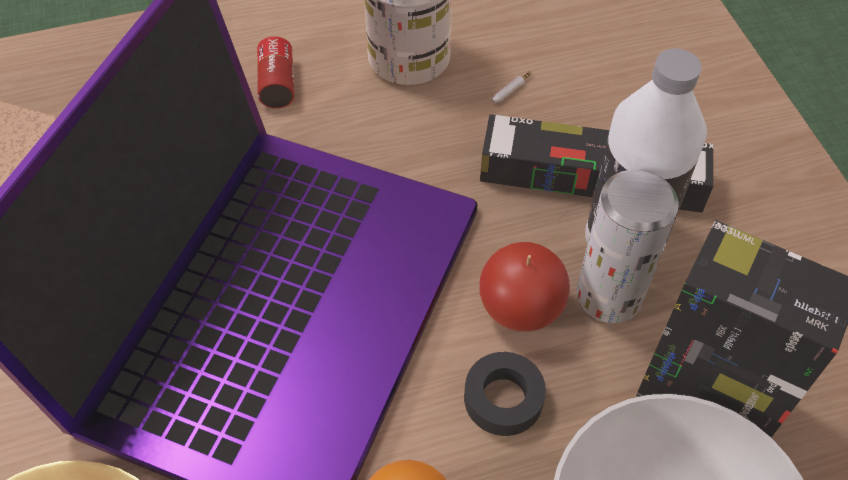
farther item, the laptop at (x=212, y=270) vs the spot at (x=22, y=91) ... spot at (x=22, y=91)
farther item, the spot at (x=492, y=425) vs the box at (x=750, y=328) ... spot at (x=492, y=425)
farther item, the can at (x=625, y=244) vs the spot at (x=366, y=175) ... spot at (x=366, y=175)
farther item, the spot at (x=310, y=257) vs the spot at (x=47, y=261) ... spot at (x=310, y=257)
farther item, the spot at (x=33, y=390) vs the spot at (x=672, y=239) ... spot at (x=672, y=239)
